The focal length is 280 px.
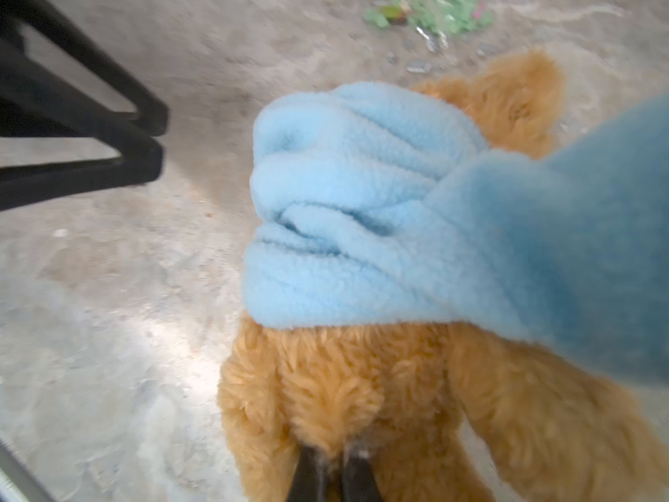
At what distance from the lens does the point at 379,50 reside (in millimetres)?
242

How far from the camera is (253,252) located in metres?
0.096

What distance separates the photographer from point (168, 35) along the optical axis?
0.800 feet

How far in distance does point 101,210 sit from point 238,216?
10.8 centimetres

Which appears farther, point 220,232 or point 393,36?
point 393,36

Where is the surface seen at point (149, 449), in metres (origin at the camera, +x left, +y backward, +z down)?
(0.133, -0.189, 0.133)

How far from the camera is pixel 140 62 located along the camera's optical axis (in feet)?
0.785

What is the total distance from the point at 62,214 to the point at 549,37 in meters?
0.409

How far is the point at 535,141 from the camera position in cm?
13.1

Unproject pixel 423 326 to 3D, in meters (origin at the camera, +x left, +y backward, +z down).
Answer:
(-0.031, -0.099, 0.025)

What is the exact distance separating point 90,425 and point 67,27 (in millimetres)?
227

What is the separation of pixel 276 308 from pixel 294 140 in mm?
59

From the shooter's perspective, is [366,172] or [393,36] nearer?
[366,172]

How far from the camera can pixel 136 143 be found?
0.108 meters

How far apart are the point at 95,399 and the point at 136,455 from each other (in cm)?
5.0

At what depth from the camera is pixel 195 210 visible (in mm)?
218

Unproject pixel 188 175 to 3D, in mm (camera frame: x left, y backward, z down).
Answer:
(116, -223, -54)

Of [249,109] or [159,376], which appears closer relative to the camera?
[159,376]

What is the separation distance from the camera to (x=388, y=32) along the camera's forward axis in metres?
0.244

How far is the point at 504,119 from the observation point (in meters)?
0.136
